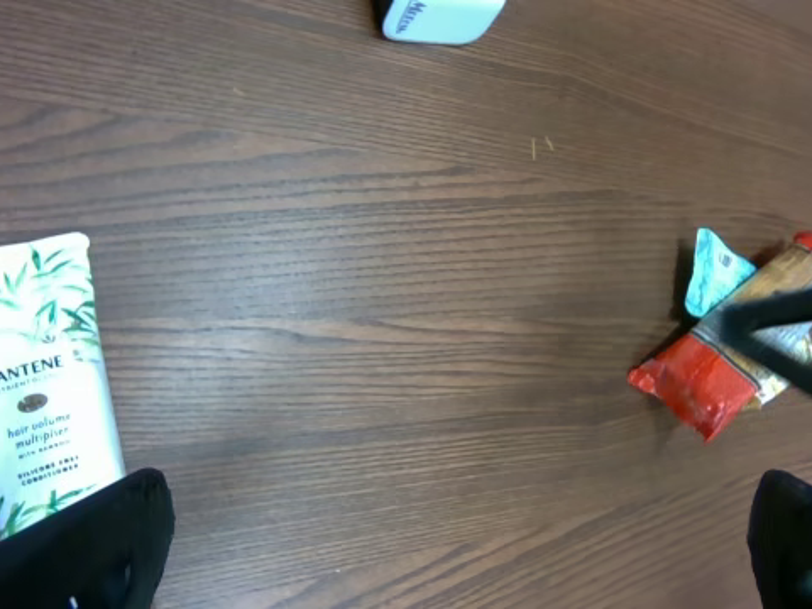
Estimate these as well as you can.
To put the tube on the opposite side of the white barcode scanner in the camera's view, should it be moved right or left?
(A) left
(B) right
Answer:
B
Scanning the photo bottom row first and moving up, which gets encountered later, the white barcode scanner or the tube?
(A) the white barcode scanner
(B) the tube
Answer:
A
On which side of the tube, right or left as the camera sees it, should a brace go so it doesn't tip when the gripper pulls it sideways?
(A) left
(B) right
Answer:
B
With a dark bar growing down from the image's top, would the tube stay uncovered longer than the white barcode scanner?
(A) no
(B) yes
Answer:
B
